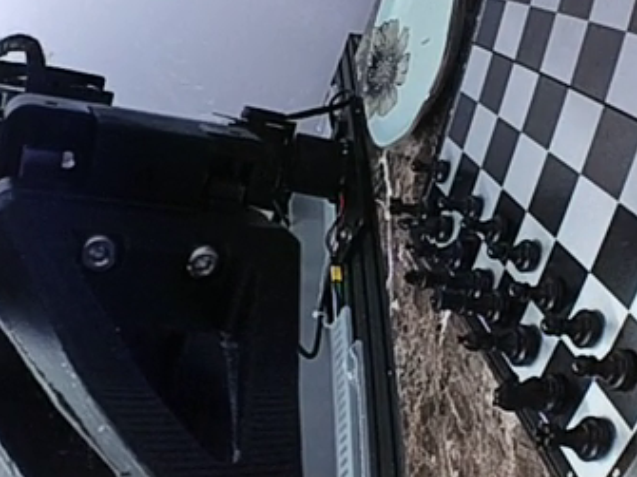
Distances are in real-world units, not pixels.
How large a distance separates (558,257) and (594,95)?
0.073 m

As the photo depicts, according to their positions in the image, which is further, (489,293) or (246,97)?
(246,97)

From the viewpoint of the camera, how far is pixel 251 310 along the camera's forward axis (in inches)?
4.79

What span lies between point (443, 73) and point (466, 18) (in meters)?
0.055

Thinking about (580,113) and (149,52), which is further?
(149,52)

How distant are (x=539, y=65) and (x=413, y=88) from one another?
0.206 m

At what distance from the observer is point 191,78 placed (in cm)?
84.1

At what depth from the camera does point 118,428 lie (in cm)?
8.8

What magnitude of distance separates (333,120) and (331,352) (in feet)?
0.865

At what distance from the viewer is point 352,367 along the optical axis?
566 millimetres

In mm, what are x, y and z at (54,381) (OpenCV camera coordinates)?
(-44, 25, 103)

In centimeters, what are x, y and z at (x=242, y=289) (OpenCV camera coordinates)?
(-1.5, 1.0, 13.2)

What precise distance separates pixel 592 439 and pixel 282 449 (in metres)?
0.171

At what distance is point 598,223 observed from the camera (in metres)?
0.254

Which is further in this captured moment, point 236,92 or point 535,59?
point 236,92

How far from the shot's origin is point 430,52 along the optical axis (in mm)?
491

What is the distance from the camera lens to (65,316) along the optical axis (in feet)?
0.329

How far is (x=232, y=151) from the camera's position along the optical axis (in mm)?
151

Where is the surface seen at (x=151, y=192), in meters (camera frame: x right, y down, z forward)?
(-0.039, -0.010, 0.147)

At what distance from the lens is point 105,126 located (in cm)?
13.6

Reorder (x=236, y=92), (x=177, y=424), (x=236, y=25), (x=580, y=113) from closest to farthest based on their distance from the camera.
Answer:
(x=177, y=424), (x=580, y=113), (x=236, y=25), (x=236, y=92)

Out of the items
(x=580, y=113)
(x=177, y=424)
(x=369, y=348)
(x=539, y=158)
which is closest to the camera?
(x=177, y=424)

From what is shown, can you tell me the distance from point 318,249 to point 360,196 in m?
0.154
